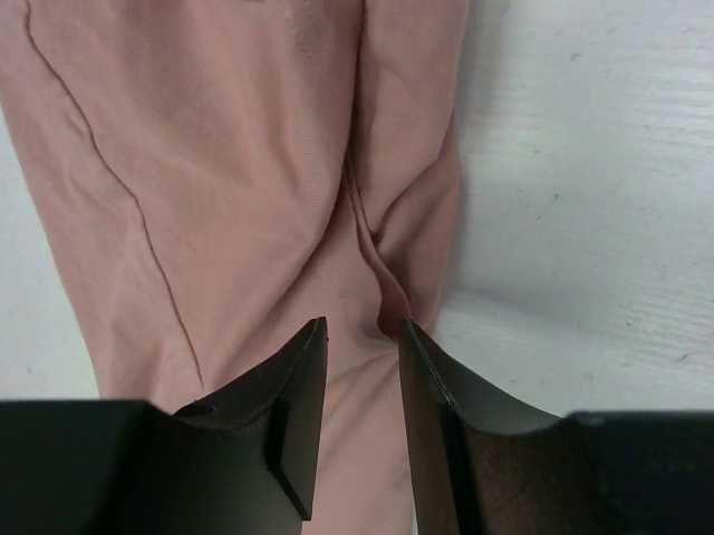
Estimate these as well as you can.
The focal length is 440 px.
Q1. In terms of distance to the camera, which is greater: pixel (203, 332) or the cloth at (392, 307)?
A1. I think pixel (203, 332).

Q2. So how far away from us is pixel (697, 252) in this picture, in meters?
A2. Its depth is about 0.130 m.

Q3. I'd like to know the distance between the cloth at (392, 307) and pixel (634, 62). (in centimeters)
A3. Straight line: 10.7 cm.

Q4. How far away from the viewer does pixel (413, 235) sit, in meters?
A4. That's 0.158 m.

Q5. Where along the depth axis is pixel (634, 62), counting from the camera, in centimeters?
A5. 12.1 cm.

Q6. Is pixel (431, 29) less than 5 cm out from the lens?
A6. No.

